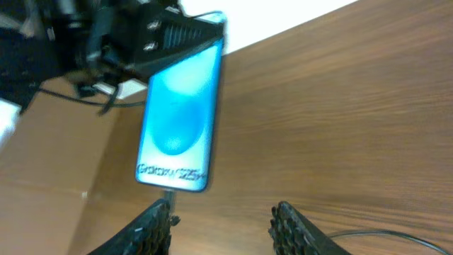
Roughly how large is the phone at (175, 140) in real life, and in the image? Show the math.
True size ≈ 11.3 cm
Opposite edges: (170, 188), (185, 58)
Size in pixels = sqrt((185 - 170)^2 + (188 - 58)^2) = 131 px
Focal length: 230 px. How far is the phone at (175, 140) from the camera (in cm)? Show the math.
Depth = focal length * true size / size in pixels = 230 * 11.3 / 131 = 19.8 cm
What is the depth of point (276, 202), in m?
0.386
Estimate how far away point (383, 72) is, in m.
0.359
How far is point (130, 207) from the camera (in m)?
0.648
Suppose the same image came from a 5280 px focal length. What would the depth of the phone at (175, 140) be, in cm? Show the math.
Depth = focal length * true size / size in pixels = 5280 * 11.3 / 131 = 455.5 cm
